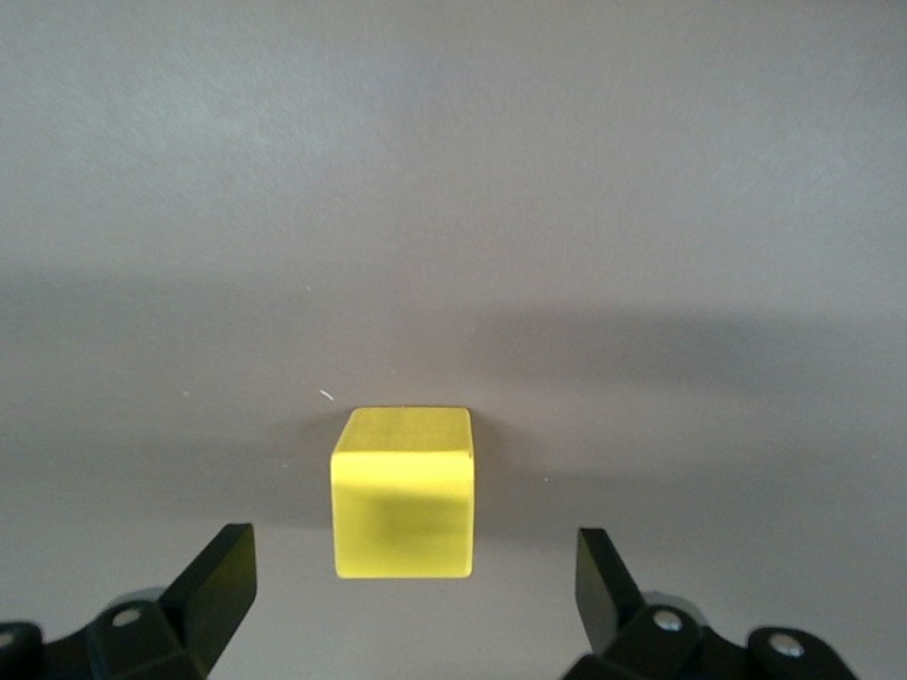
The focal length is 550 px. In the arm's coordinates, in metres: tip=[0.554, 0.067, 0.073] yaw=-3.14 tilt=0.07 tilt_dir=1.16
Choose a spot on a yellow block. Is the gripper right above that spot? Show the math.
Yellow block: pixel (401, 461)
Going straight down, the gripper lands at: (427, 499)
Error right in the image: about -0.009 m
Error up in the image: about 0.013 m
Image right, in the arm's axes = (cos(yaw), sin(yaw)) = (cos(-3.14), sin(-3.14)) = (-1.000, -0.002)
Image up, in the arm's axes = (-sin(yaw), cos(yaw)) = (0.002, -1.000)
Move = error right * image right + error up * image up = -0.009 * (-1.000, -0.002) + 0.013 * (0.002, -1.000) = (0.009, -0.013) m
Target = tip + move = (0.554, 0.067) + (0.009, -0.013) = (0.563, 0.054) m
Length of the move = sqrt(0.009^2 + (-0.013)^2) = 0.016 m
Lined up (within 0.02 m)? 0.016 < 0.02, so yes
